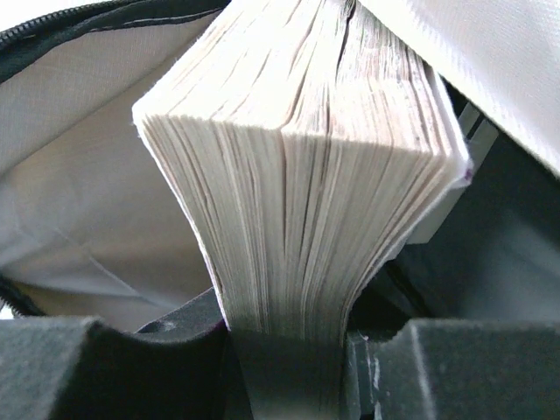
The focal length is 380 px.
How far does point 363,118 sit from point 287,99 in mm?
13

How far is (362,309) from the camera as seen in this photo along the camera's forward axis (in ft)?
0.27

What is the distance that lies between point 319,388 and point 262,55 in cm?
7.2

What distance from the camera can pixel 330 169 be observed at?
0.193ft

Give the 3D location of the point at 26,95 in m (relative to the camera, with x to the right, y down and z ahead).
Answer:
(-0.106, -0.048, 0.169)

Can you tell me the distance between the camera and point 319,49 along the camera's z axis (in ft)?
0.25

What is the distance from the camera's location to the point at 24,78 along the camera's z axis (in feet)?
0.55

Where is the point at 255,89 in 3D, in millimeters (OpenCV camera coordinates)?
(-4, -20, 65)

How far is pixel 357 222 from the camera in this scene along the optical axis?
0.207 feet

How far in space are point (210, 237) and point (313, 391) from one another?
45 millimetres

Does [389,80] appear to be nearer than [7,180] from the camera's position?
Yes

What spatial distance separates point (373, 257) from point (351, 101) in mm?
27

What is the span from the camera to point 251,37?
0.263 feet

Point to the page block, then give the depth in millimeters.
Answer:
(305, 201), 62 millimeters

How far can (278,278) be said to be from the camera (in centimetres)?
7.1

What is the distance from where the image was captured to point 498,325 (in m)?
0.03

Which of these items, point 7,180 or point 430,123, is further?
point 7,180

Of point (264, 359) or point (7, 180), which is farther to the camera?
point (7, 180)
